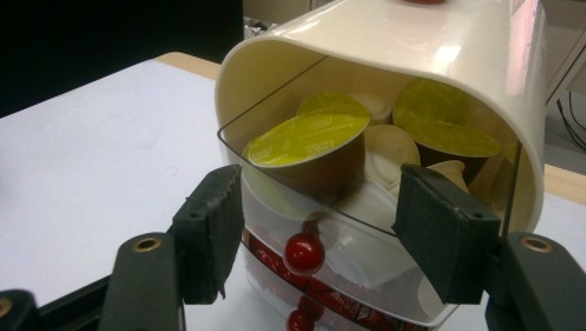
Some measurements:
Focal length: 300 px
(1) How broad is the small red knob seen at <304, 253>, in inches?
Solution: 0.5 inches wide.
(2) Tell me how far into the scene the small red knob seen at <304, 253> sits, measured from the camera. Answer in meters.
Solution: Maybe 0.096 meters.
